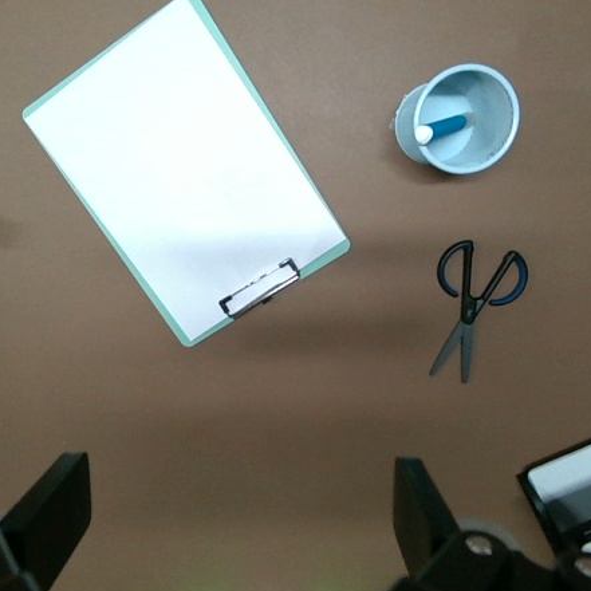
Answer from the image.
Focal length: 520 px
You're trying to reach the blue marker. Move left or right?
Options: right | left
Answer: right
